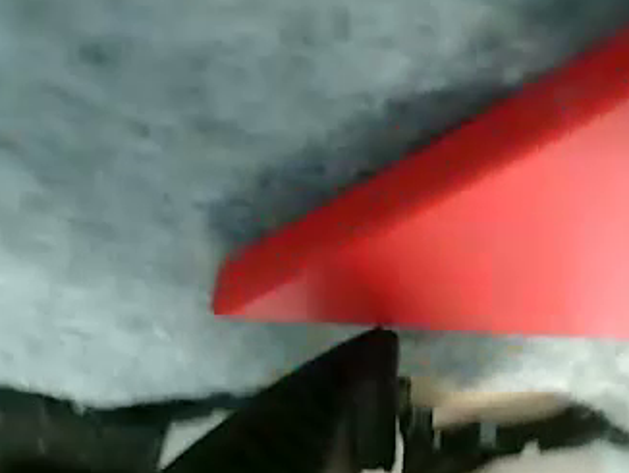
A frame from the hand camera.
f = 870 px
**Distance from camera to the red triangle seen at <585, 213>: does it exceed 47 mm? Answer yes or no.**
yes

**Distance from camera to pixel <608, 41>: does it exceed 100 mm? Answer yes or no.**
no

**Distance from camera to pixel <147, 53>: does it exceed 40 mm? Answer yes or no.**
yes

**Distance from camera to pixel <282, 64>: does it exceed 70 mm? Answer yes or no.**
yes

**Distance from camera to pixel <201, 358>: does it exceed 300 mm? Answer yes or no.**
no

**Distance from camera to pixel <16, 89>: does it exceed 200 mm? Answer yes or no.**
no

